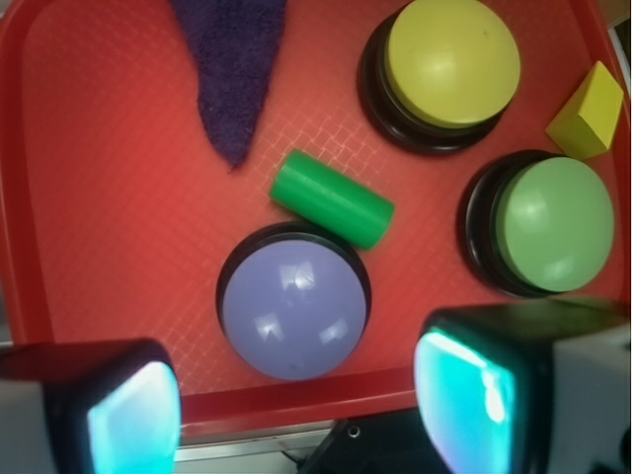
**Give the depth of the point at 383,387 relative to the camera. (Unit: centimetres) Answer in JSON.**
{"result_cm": 18.7}

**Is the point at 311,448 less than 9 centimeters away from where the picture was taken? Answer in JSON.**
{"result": false}

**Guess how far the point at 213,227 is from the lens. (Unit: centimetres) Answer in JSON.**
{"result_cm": 19.2}

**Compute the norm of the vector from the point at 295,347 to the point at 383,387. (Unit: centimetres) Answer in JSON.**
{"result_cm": 6.9}

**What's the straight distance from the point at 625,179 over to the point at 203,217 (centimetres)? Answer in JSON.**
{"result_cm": 28.1}

